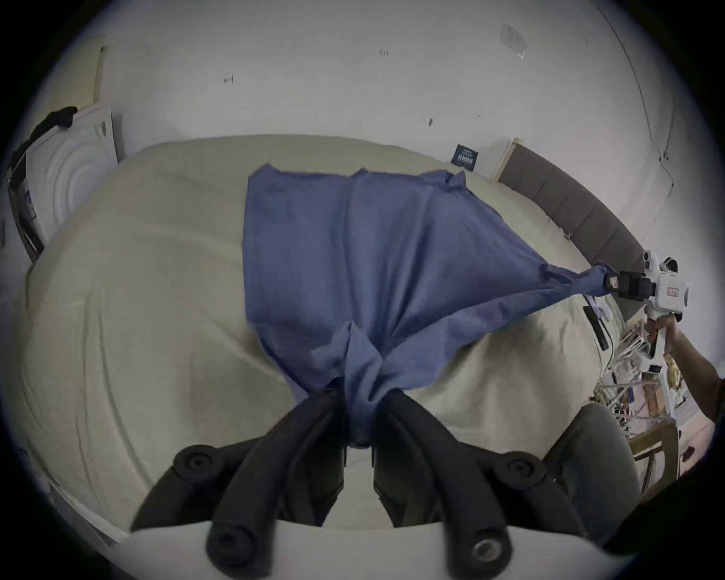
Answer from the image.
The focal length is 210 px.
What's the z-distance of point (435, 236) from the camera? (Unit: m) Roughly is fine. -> The distance between the lens and point (435, 236) is 0.33 m.
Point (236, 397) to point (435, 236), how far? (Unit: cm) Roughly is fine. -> distance from point (236, 397) to point (435, 236) is roughly 34 cm
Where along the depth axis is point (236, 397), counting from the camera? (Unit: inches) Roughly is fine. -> Measured from the camera, point (236, 397) is 5 in away.
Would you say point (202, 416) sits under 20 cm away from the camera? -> Yes.
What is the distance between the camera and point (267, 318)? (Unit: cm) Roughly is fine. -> The range from the camera to point (267, 318) is 19 cm.
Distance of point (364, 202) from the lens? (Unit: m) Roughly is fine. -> From the lens, point (364, 202) is about 0.34 m away.
